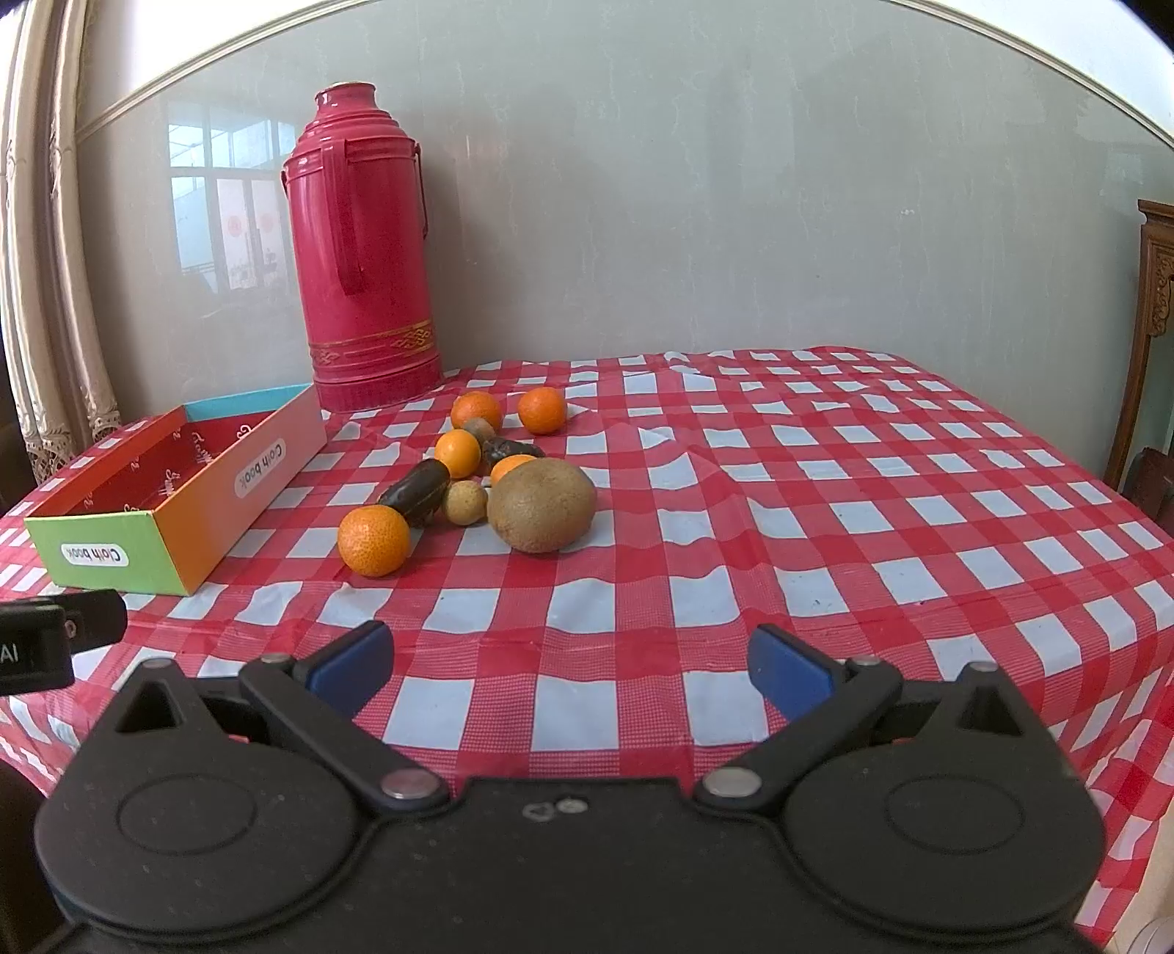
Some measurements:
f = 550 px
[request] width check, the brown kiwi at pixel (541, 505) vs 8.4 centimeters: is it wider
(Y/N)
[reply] N.
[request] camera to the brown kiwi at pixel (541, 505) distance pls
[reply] 26.7 centimeters.
